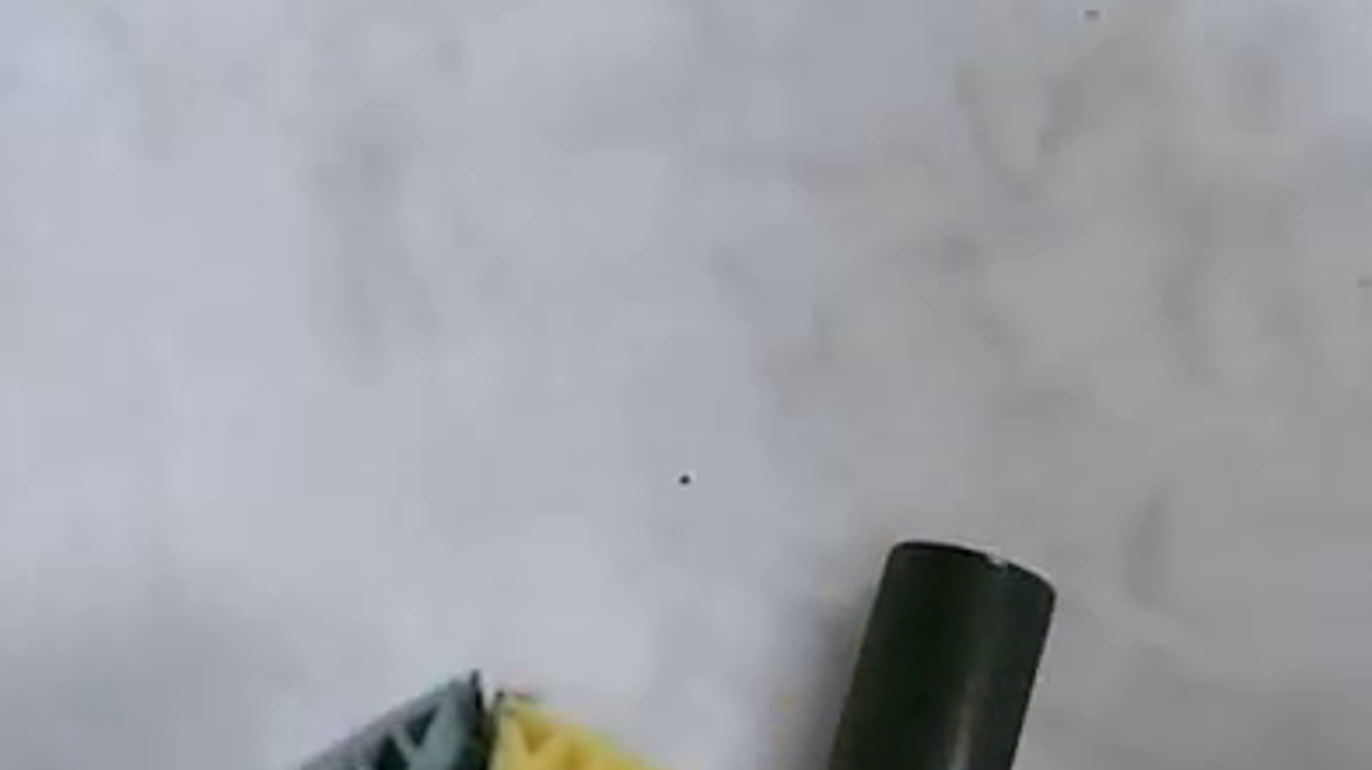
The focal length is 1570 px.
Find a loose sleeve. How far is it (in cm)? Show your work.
Location: (936, 722)
Opposite edges: (846, 698), (1018, 745)
Size in pixels = √((1018 - 846)² + (745 - 698)²) = 178 px
Actual size ≈ 1.7 cm
Distance from the camera = focal length · actual size / size in pixels = 1570 · 1.7 / 178 = 15.0 cm
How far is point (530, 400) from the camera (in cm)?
17.5
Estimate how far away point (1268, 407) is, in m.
0.177
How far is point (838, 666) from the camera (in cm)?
16.8
